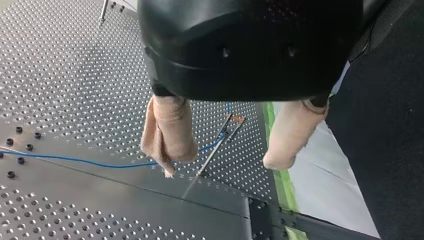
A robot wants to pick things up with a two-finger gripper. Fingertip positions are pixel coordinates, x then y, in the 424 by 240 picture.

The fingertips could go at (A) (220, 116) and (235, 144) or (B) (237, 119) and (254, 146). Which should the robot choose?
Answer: A

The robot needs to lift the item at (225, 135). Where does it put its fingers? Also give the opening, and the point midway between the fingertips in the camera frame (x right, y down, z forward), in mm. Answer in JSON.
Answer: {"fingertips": [[207, 124], [248, 131]], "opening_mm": 89, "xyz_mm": [25, -2, 558]}

